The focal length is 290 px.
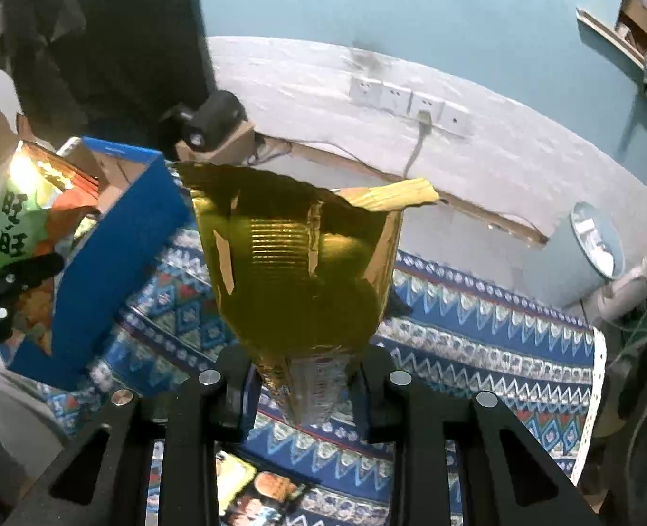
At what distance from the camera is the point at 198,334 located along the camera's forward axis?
29.6 cm

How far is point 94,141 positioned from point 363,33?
64.6 cm

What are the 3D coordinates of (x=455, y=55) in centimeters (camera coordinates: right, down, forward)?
(32.5, -48.4, 51.6)

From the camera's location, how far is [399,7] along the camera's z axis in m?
0.469

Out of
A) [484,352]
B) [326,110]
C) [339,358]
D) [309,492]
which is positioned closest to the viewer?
[339,358]

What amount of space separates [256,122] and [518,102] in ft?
2.812

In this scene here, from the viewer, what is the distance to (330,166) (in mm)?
959

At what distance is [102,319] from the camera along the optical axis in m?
0.277

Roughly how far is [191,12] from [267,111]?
450 millimetres

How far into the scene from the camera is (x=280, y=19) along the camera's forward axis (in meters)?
0.593

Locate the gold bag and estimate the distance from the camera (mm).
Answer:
(303, 266), 57 mm

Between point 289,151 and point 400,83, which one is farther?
point 289,151

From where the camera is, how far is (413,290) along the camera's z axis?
1.080ft

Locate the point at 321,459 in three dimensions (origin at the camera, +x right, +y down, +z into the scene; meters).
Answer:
(0.001, 0.199, 0.250)

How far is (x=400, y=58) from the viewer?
58.4 cm

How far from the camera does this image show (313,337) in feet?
0.215

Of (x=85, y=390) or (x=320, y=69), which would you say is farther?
(x=320, y=69)

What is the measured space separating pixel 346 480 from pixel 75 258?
13.85 inches
